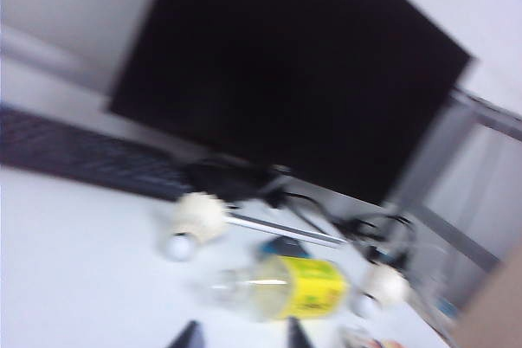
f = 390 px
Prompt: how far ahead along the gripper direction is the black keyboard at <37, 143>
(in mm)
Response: 334 mm.

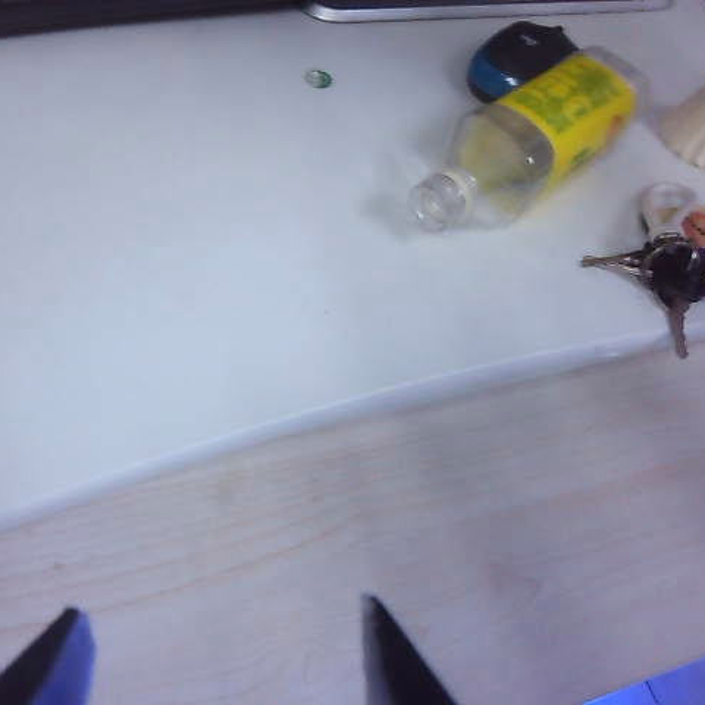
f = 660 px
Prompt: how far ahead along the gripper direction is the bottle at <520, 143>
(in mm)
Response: 309 mm.

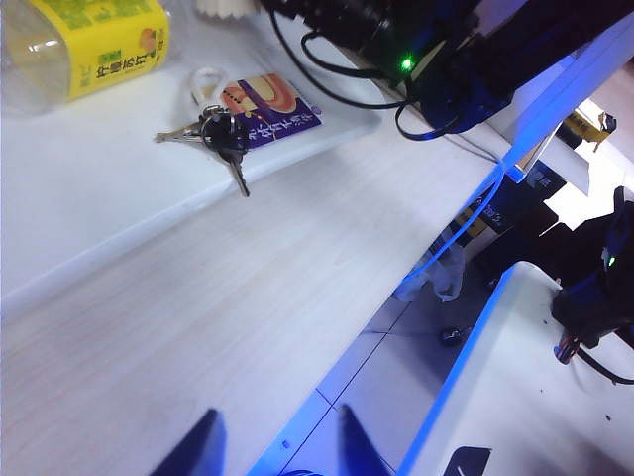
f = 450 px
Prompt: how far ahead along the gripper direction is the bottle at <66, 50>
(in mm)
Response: 223 mm.

